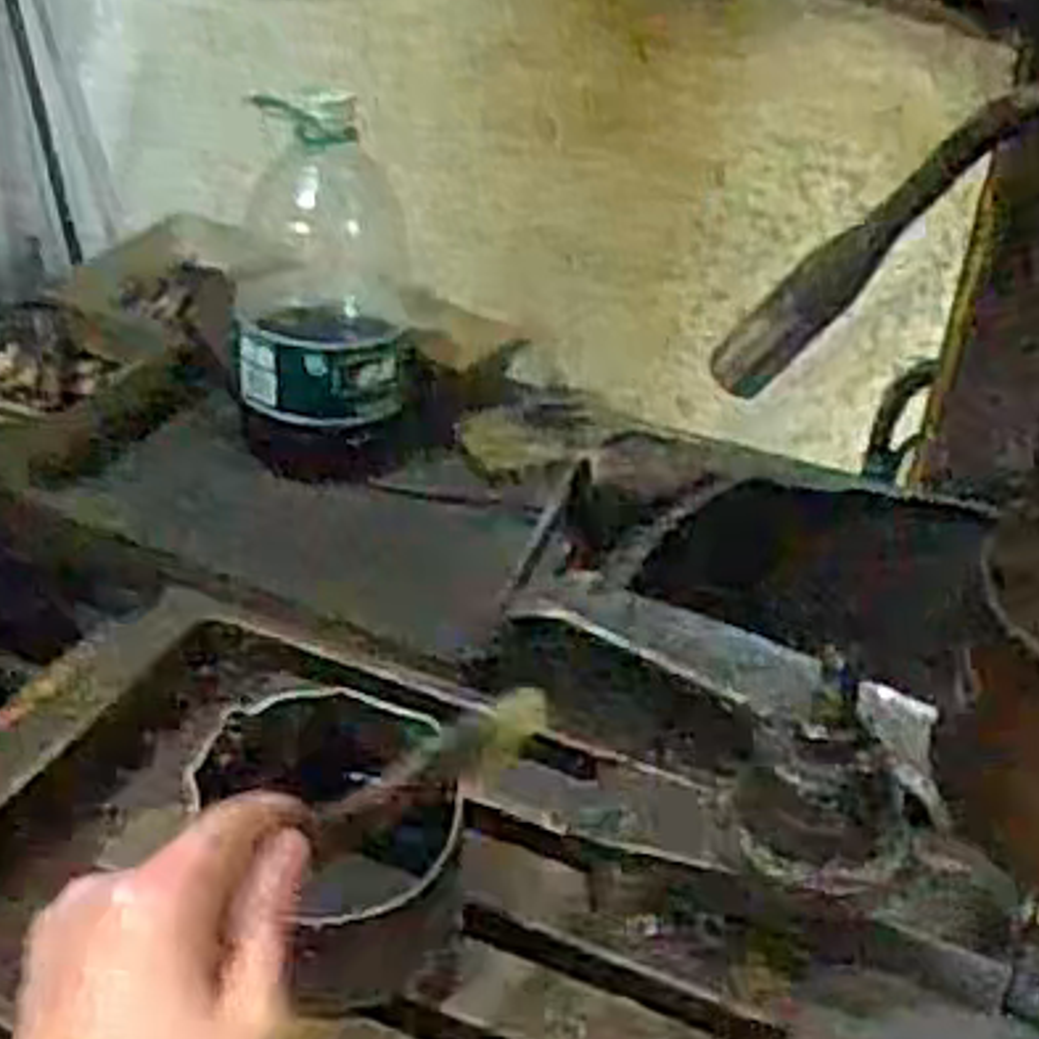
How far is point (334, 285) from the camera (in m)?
1.438
